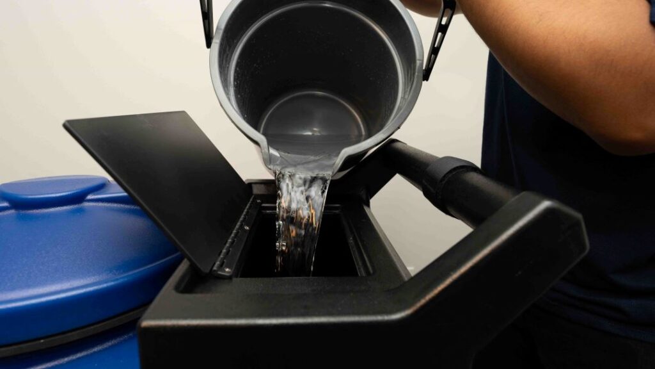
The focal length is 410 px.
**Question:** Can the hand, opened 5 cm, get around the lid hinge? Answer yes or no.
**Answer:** yes

